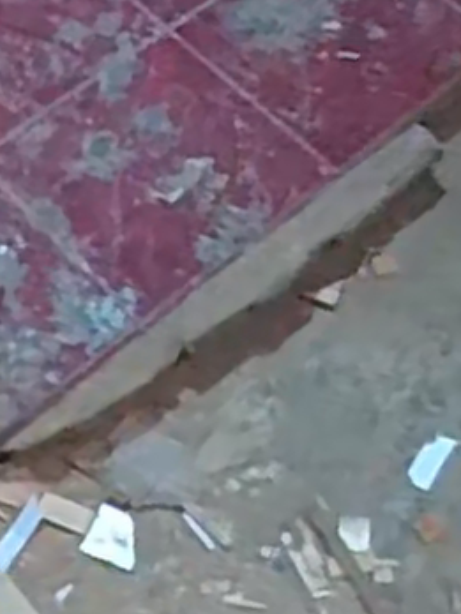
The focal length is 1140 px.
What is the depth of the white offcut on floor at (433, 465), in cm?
129.6
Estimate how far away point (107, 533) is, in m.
1.244
